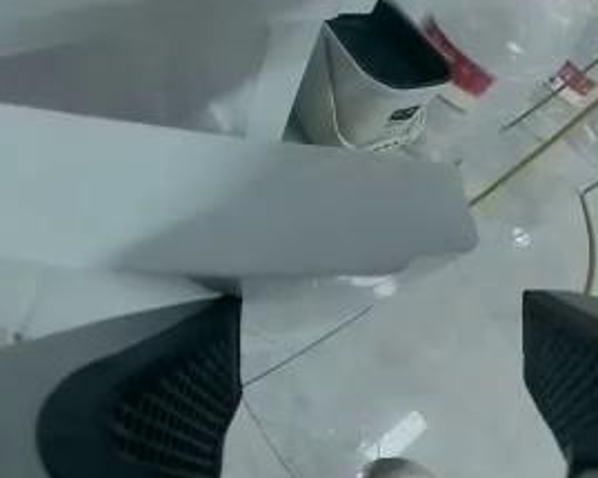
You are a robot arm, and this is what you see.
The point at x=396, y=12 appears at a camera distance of 50.1 centimetres.
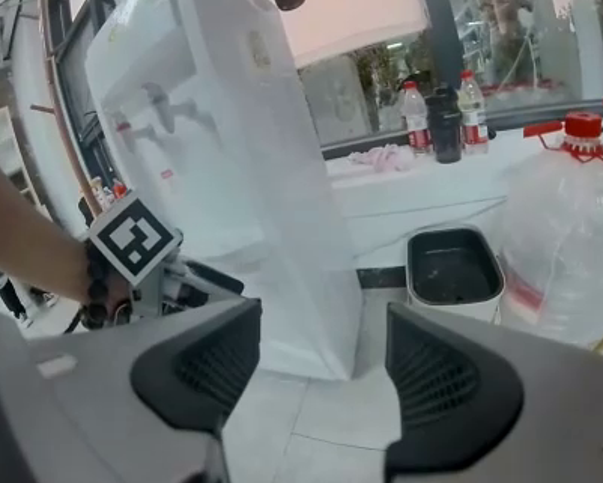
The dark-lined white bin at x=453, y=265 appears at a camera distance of 51.7 centimetres.
